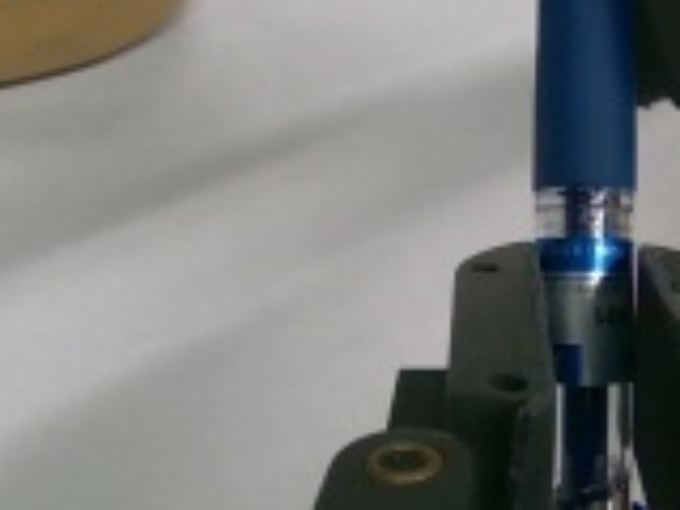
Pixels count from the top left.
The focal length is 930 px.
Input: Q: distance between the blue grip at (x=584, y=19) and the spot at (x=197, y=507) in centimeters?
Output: Around 10.2 cm.
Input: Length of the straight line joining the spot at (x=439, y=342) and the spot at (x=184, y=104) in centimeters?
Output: Around 6.7 cm.
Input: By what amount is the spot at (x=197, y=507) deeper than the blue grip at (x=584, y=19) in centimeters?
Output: Around 6.5 cm.
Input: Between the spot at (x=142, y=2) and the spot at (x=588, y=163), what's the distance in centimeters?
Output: Around 11.1 cm.
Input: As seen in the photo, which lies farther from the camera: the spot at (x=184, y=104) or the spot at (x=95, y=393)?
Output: The spot at (x=184, y=104).
